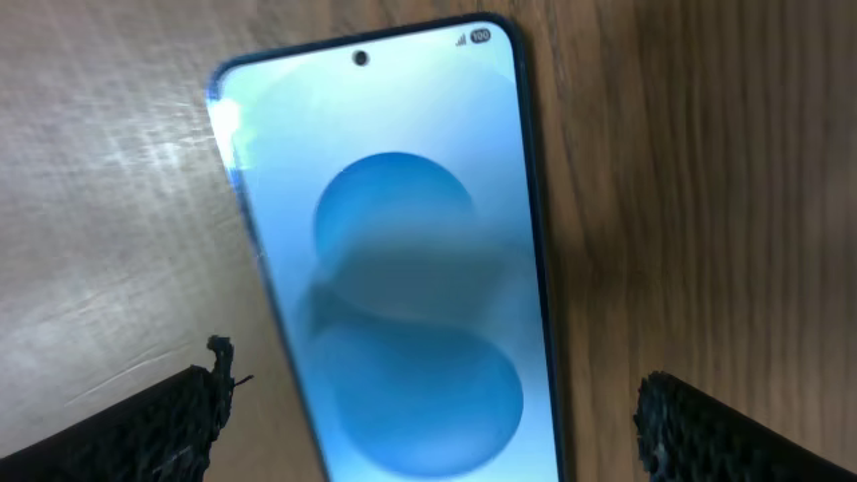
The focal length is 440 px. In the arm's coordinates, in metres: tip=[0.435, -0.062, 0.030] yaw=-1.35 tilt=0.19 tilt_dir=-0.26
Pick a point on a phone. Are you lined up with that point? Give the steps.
Phone: pixel (401, 255)
Spot straight below the gripper: (419, 328)
Offset right in the picture ≈ -0.005 m
Offset up in the picture ≈ 0.023 m
Picture right, in the arm's axes = (cos(yaw), sin(yaw)) = (cos(-1.35), sin(-1.35)) = (0.219, -0.976)
Picture up, in the arm's axes = (-sin(yaw), cos(yaw)) = (0.976, 0.219)
Move = offset right × picture right + offset up × picture up = -0.005 × (0.219, -0.976) + 0.023 × (0.976, 0.219) = (0.021, 0.010) m
Target = tip + move = (0.435, -0.062) + (0.021, 0.010) = (0.456, -0.052) m
Distance to move = √(0.021² + 0.010²) = 0.023 m
Lined up (within 0.02 m)? 0.023 ≥ 0.02, so no
